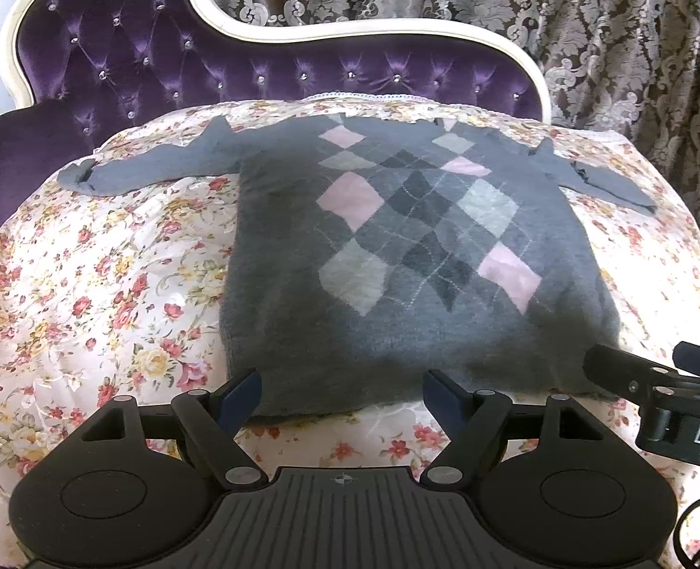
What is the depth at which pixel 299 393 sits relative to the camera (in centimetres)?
18.6

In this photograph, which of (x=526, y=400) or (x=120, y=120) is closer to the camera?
(x=526, y=400)

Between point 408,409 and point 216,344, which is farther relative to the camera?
point 216,344

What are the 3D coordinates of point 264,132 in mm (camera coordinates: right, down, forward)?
(-123, -222, 452)

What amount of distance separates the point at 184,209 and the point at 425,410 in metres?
0.30

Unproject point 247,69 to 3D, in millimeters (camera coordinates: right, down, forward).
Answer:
(-211, -454, 594)

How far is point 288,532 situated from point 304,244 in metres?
0.24

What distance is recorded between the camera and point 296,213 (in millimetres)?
301

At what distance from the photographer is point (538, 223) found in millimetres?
306

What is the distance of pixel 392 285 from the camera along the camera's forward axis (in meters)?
0.24

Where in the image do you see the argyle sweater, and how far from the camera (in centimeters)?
(416, 247), 27.6 centimeters

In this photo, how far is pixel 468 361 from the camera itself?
0.666 feet

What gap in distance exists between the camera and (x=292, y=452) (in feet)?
0.56

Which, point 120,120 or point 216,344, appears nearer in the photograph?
point 216,344

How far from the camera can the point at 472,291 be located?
0.24m

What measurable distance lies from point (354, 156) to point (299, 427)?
0.33 m

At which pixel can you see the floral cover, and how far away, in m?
(95, 289), 0.273 m

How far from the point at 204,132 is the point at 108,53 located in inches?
15.35

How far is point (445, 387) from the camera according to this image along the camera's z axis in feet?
0.38
